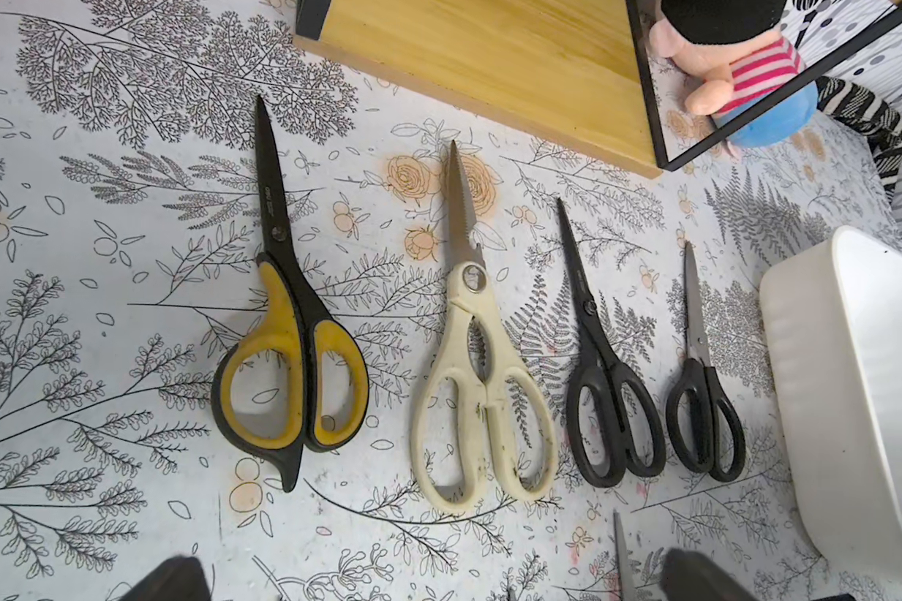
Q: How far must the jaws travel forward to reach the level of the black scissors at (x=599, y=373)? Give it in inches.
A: Measured along the approach axis, the fingertips are short of the black scissors at (x=599, y=373) by 7.2 inches.
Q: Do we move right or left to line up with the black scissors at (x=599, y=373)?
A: From the hand's current position, the black scissors at (x=599, y=373) is to the right.
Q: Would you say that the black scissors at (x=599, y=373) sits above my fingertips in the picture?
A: Yes.
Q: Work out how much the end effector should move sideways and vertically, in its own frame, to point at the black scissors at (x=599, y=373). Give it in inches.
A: In the gripper frame, pointing the fingers straight at the black scissors at (x=599, y=373) calls for a shift of 4.1 inches right and 3.3 inches down.
